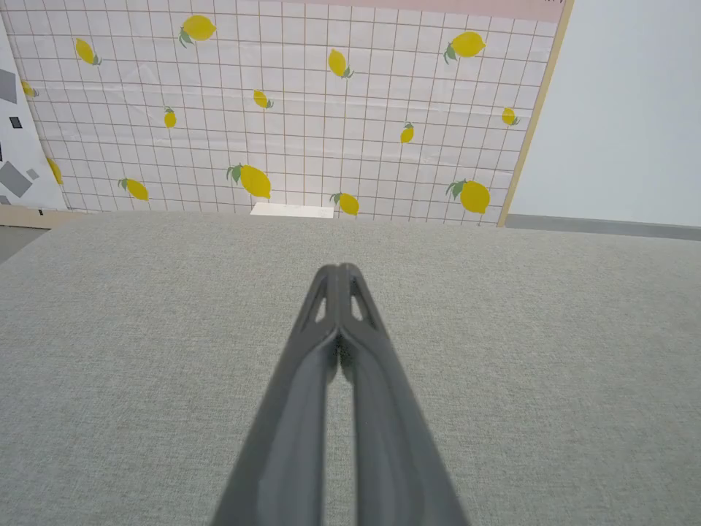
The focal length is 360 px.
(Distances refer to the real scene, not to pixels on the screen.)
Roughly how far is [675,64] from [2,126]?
174.6cm

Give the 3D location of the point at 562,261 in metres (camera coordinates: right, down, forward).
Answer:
(0.232, -0.002, 0.402)

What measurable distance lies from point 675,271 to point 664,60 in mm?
853

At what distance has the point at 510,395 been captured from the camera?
0.809 ft

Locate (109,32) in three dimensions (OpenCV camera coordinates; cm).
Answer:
(-52.9, -50.9, 71.0)

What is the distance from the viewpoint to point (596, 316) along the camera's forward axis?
1.051ft

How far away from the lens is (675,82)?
3.069 ft

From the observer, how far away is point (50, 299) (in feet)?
0.955

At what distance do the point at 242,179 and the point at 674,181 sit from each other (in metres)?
1.288

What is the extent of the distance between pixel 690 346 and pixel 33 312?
1.800 feet

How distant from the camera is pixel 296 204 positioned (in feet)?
3.142

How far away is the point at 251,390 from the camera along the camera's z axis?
0.232 metres

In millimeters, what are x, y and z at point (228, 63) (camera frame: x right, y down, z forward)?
(-273, -449, 757)

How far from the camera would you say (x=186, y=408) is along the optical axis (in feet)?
0.720

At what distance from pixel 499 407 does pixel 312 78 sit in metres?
0.769

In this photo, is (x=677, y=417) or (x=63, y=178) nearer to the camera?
(x=677, y=417)

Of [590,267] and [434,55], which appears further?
[434,55]

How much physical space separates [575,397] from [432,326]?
10.5 centimetres

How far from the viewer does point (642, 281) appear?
0.379 m

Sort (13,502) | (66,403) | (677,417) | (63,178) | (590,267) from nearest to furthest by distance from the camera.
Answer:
(13,502)
(66,403)
(677,417)
(590,267)
(63,178)

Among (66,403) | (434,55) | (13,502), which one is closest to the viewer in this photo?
(13,502)

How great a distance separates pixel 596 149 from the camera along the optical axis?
103.7 centimetres

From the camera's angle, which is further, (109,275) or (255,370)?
(109,275)
